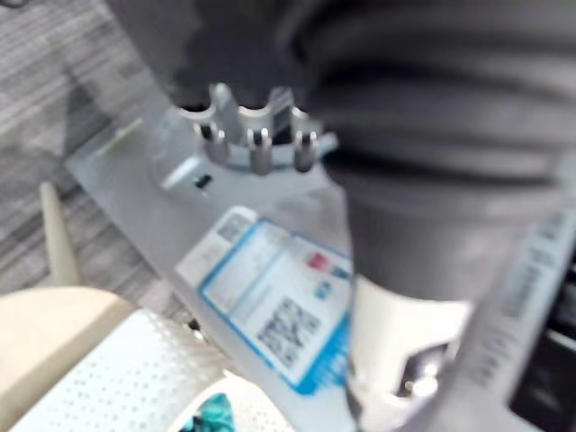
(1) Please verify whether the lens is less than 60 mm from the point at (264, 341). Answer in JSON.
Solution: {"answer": false}
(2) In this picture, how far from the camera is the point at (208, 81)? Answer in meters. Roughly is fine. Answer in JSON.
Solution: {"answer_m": 0.08}
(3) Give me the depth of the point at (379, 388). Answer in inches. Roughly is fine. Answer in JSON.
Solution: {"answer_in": 3}
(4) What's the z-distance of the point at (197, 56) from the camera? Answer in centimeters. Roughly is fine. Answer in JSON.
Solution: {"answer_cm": 7}
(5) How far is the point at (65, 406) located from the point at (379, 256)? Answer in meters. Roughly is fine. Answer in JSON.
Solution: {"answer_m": 0.29}
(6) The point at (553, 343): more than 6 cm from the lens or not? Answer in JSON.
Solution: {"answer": true}
